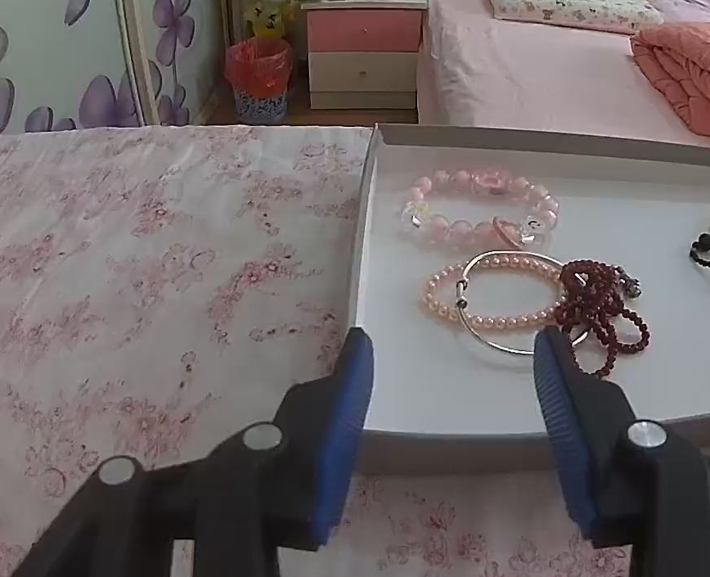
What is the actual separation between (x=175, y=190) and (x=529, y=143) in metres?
0.236

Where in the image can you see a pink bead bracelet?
(480, 209)

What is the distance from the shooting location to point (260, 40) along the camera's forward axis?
5.950 ft

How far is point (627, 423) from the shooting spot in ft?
0.249

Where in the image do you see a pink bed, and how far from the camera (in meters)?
[538, 69], 1.187 meters

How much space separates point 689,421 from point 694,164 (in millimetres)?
232

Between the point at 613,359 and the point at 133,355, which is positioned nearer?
the point at 613,359

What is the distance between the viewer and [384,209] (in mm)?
288

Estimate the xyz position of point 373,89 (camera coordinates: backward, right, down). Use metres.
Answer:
(-1.846, 0.055, -0.766)

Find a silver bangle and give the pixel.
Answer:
(489,299)

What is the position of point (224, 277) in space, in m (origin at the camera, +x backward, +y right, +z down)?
(-0.261, -0.069, -0.005)

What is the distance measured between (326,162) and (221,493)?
289 millimetres

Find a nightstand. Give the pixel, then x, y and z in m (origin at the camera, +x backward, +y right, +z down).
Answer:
[363, 45], at (-1.722, 0.007, -0.897)

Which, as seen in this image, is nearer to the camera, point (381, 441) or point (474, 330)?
point (381, 441)

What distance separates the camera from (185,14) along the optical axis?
61.43 inches

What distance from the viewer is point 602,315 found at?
0.218 m

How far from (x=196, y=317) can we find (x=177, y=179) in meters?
0.129

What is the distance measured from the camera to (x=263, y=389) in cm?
21.3

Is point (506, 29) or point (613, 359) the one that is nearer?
point (613, 359)

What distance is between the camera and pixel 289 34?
1.834 m

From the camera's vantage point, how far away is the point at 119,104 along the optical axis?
4.232 ft
